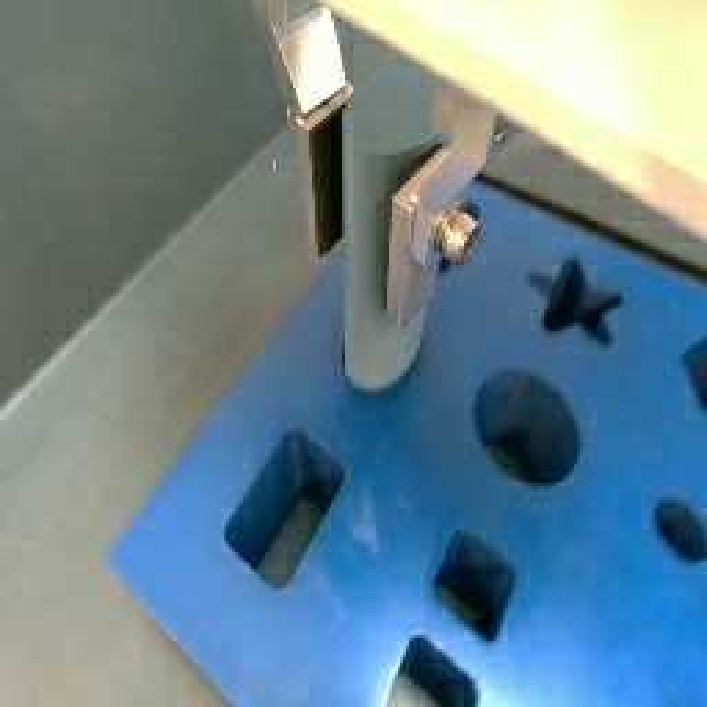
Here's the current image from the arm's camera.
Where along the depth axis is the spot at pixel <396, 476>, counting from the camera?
That's 164 mm.
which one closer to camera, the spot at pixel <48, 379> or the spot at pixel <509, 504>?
The spot at pixel <509, 504> is closest.
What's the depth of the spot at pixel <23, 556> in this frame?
Its depth is about 197 mm.
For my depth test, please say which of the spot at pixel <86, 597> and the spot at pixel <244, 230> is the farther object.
Probably the spot at pixel <244, 230>.
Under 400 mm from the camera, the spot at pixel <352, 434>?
Yes
